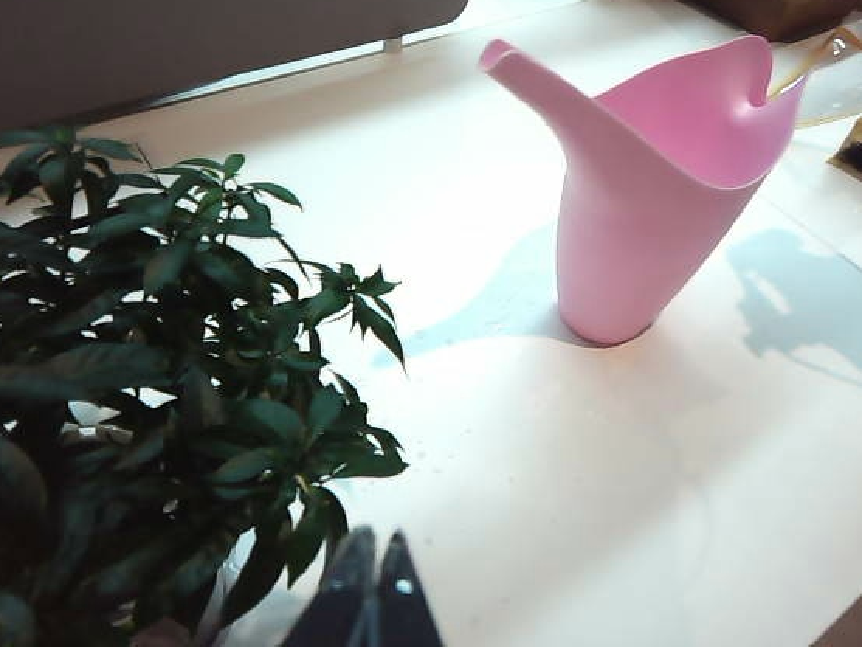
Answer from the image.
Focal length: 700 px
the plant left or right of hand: left
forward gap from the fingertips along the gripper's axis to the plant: 4.2 inches
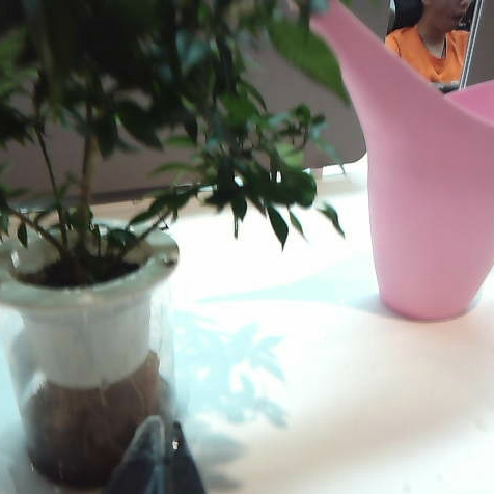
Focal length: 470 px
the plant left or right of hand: left
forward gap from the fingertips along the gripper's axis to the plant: 4.3 inches
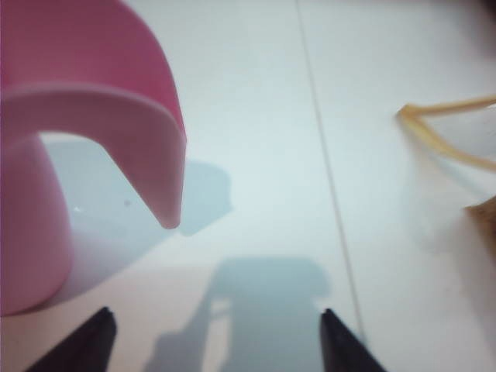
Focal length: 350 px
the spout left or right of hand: left
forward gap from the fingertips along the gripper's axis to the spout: 2.1 inches
